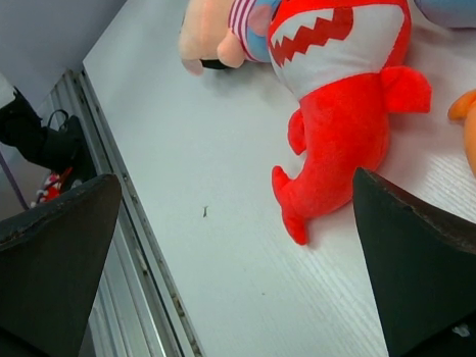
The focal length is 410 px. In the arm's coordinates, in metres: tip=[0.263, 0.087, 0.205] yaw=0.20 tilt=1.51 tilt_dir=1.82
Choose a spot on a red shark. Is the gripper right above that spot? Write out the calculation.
Red shark: pixel (339, 35)
Where the gripper would land: (407, 282)
Gap right in the picture ≈ 0.020 m (as if seen from straight overhead; perspective puts the point's pixel left of the landing spot)
Gap up in the picture ≈ 0.145 m
Picture right, in the arm's axes = (cos(yaw), sin(yaw)) = (cos(0.20), sin(0.20)) = (0.980, 0.199)
Picture up, in the arm's axes = (-sin(yaw), cos(yaw)) = (-0.199, 0.980)
Move = gap right * picture right + gap up * picture up = 0.020 * (0.980, 0.199) + 0.145 * (-0.199, 0.980) = (-0.009, 0.146) m
New position = tip + move = (0.263, 0.087) + (-0.009, 0.146) = (0.254, 0.233) m
Distance to move = sqrt((-0.009)^2 + 0.146^2) = 0.146 m
Lined up (within 0.02 m)? 0.146 >= 0.02, so no
